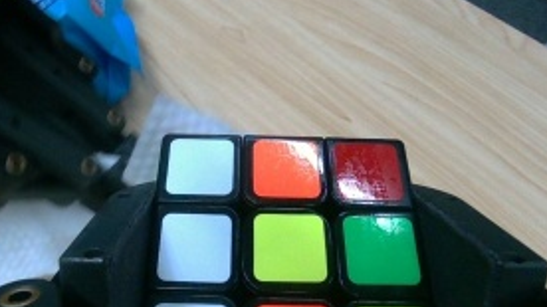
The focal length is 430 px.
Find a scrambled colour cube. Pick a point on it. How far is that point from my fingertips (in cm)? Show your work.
Where the fingertips would meet: at (270, 228), depth ≈ 11.2 cm
Scrambled colour cube: at (292, 264), depth ≈ 7.6 cm
Ahead = object depth - fingertip depth = 7.6 - 11.2 = -3.6 cm
Right of the fingertips ≈ 0.1 cm
Down from the fingertips ≈ 0.4 cm
Total distance = √(ahead² + right² + down²) = √((-3.6)² + 0.1² + 0.4²) = 3.6 cm
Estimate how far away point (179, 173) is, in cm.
8.5
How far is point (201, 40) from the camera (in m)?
0.289
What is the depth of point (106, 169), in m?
0.137
